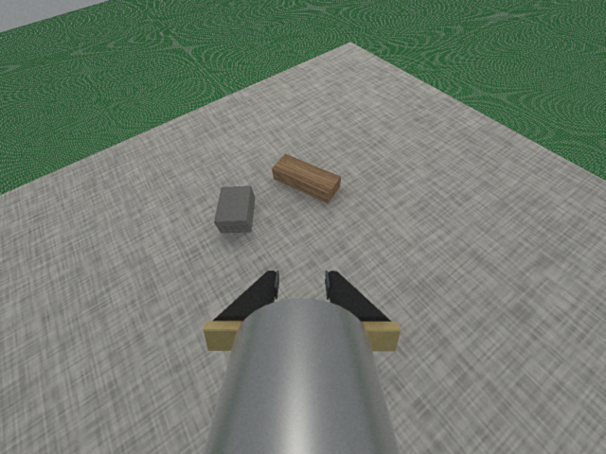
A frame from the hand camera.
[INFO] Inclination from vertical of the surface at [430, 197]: 90 degrees
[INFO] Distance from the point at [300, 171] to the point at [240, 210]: 106 millimetres
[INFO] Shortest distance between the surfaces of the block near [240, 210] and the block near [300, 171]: 45 millimetres
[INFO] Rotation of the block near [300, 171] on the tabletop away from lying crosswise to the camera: 33 degrees
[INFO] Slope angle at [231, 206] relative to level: 0 degrees
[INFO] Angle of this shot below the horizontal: 58 degrees
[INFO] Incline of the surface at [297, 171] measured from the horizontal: 0 degrees
